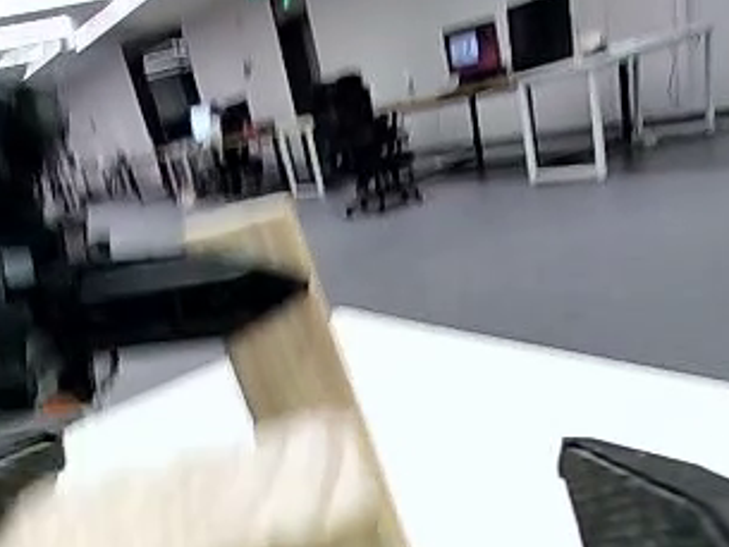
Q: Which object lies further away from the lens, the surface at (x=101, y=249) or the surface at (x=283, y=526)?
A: the surface at (x=101, y=249)
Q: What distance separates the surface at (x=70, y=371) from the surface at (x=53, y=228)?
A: 4.6cm
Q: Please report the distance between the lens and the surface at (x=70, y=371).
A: 22.8cm
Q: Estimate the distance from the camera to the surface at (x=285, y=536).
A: 7.2cm
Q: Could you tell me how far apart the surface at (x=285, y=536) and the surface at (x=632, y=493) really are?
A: 3.8cm
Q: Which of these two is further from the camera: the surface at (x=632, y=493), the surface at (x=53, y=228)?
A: the surface at (x=53, y=228)
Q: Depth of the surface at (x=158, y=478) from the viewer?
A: 8.2cm
